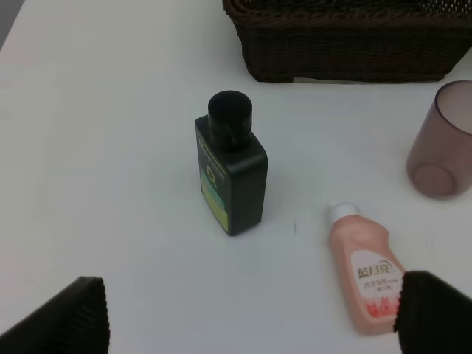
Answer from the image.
**Question:** Which direction, as seen by the camera, would carry the mauve tumbler near [439, 158] away from the dark bottle near [233, 162] rather than toward it: left or right? Format: JSON
**Answer:** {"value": "right"}

**Question:** Sliding the pink squeeze bottle near [371, 272] toward the dark bottle near [233, 162]? Push it left or right, as the camera sees it? Format: JSON
**Answer:** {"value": "left"}

